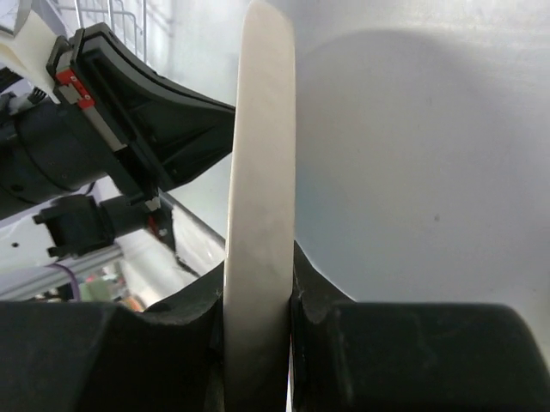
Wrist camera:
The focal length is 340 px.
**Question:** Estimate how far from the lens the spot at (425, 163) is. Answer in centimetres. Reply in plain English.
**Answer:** About 17.4 cm.

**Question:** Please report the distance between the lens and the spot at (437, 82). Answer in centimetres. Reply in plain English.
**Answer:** 15.7 cm or so.

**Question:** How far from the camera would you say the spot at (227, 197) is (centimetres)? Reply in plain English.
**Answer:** Roughly 35.0 cm from the viewpoint.

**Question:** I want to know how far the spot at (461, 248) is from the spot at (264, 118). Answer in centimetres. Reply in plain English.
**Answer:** They're about 13.8 cm apart.

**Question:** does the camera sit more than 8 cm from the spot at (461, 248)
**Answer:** yes

